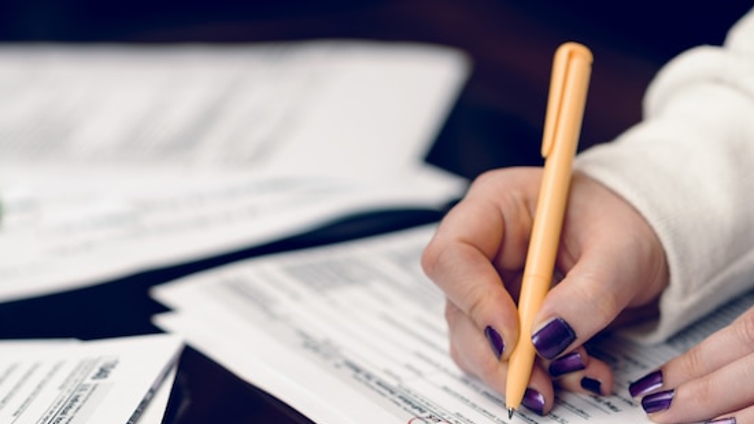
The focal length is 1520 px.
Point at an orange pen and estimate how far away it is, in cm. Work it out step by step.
Location: (550, 205)
Edges: (512, 416), (575, 43)
Span in the image = √((575 − 512)² + (416 − 43)²) = 378 px
Actual span ≈ 14.2 cm
Distance from the camera = focal length × actual span ÷ span in the image = 1520 × 14.2 ÷ 378 = 57.1 cm
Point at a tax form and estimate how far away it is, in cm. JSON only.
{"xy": [411, 380], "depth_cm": 58.1}
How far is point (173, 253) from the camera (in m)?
0.721
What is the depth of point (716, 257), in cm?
60.3
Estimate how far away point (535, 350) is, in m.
0.544
